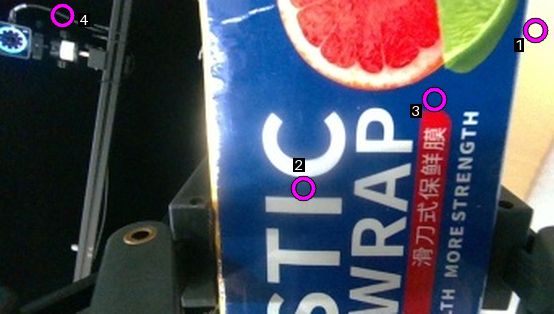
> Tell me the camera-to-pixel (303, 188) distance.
Estimated at 6.8cm.
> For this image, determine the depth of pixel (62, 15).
83.2cm.
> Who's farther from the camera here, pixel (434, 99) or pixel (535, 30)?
Looks like pixel (535, 30).
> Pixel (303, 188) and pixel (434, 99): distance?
It comes to 2.9cm.
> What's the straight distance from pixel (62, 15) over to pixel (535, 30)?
Around 92.7cm, point to point.
